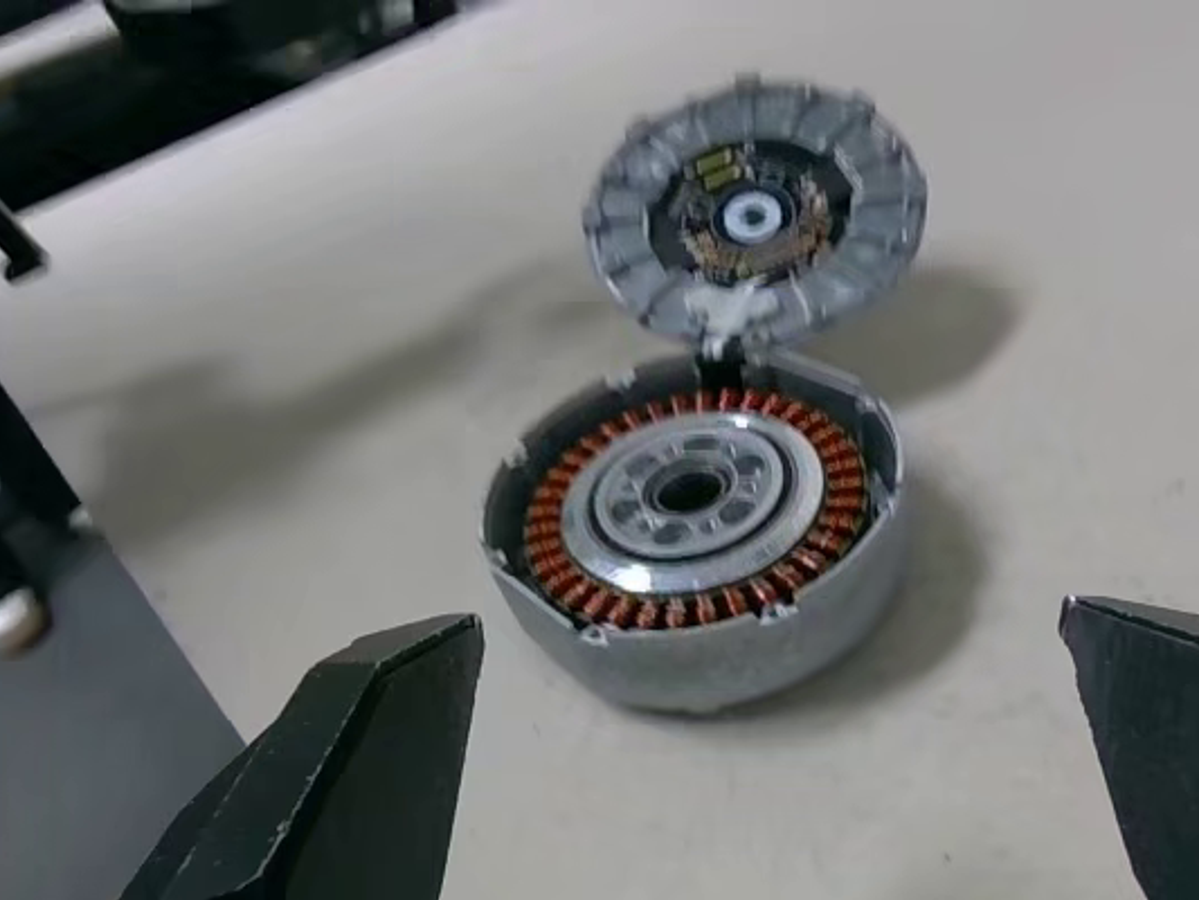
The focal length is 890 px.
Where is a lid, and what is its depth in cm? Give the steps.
Pixel: (752, 210)
Edges: (607, 281), (907, 147)
Size in the image = sqrt((907 - 607)^2 + (281 - 147)^2) = 329 px
Actual size: about 9.0 cm
Depth = focal length * actual size / size in the image = 890 * 9.0 / 329 = 24.3 cm
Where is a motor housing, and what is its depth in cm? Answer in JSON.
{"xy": [693, 527], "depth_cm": 18.6}
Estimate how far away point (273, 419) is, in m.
0.303
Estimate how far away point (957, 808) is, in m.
0.158
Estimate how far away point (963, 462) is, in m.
0.216
